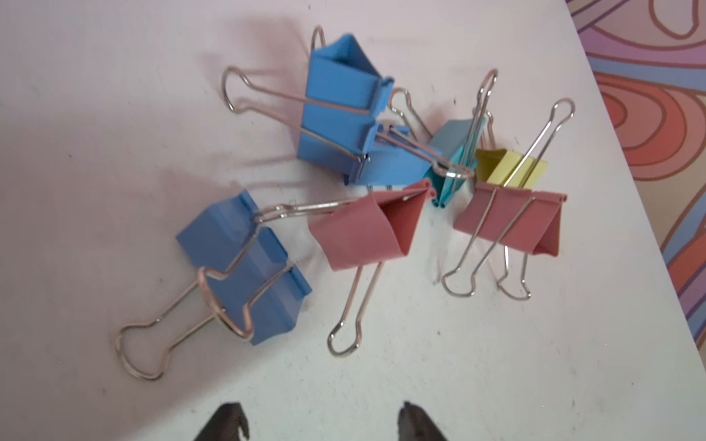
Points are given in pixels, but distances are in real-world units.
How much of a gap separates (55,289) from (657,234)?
0.608m

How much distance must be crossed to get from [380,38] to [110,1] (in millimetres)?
152

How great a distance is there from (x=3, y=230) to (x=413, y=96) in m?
0.219

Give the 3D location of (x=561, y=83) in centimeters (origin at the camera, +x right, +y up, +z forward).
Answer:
(20.2, 12.5, 36.6)

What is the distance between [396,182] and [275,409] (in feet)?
0.403

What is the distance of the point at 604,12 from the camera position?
0.463 m

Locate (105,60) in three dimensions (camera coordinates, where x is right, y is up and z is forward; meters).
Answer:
(-0.100, 0.060, 0.130)

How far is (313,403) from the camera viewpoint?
14.8cm

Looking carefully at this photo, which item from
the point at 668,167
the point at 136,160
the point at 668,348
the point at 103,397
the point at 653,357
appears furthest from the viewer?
the point at 668,167

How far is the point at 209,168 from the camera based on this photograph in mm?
145

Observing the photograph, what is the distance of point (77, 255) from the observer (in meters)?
0.110

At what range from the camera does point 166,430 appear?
114 millimetres

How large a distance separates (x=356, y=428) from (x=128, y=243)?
0.124 m

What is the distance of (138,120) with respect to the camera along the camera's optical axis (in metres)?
0.132

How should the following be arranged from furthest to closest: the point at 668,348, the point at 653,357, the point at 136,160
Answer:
the point at 668,348
the point at 653,357
the point at 136,160

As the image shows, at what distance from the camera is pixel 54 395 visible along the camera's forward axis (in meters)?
0.099

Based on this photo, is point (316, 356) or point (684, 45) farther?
point (684, 45)

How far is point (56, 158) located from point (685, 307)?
646 millimetres

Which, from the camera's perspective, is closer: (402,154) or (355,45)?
(355,45)

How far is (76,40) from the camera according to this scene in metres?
0.125

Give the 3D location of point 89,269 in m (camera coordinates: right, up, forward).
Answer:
(-0.093, -0.016, 0.112)

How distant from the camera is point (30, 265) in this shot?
10.2 cm
